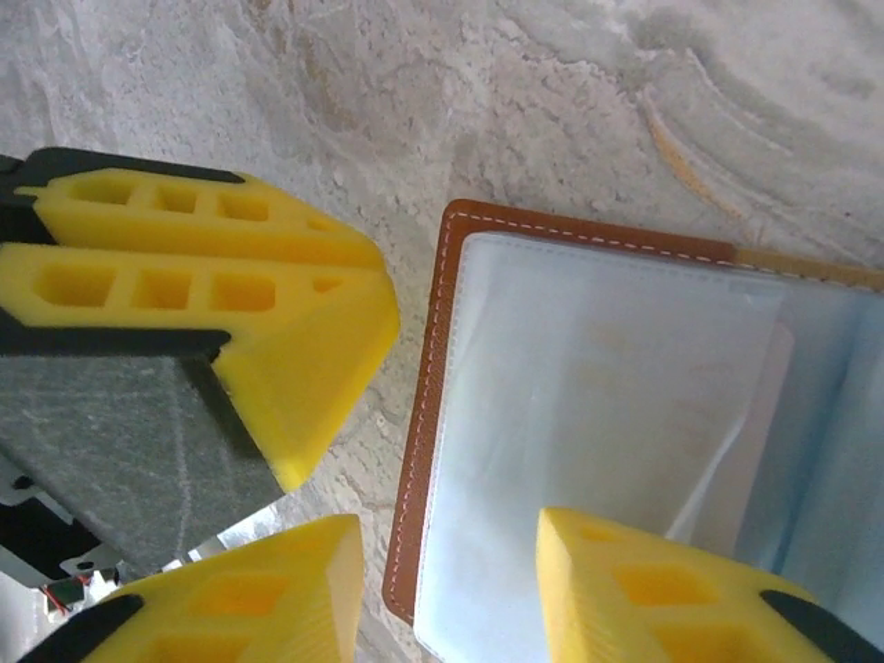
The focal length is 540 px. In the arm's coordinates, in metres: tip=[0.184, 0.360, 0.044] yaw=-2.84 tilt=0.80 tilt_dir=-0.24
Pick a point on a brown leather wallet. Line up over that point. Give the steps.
Brown leather wallet: pixel (464, 217)
Where the gripper would land: (520, 499)
Gap right in the image: about -0.016 m
Gap up in the image: about 0.059 m
Image right, in the arm's axes = (cos(yaw), sin(yaw)) = (cos(-2.84), sin(-2.84)) = (-0.955, -0.297)
Image up, in the arm's axes = (-sin(yaw), cos(yaw)) = (0.297, -0.955)
Move = gap right * image right + gap up * image up = -0.016 * (-0.955, -0.297) + 0.059 * (0.297, -0.955) = (0.033, -0.052) m
Goal = tip + move = (0.184, 0.360) + (0.033, -0.052) = (0.217, 0.308) m
Length of the move = sqrt(0.033^2 + (-0.052)^2) = 0.062 m
Lined up to begin with (within 0.02 m)? 0.062 >= 0.02, so no
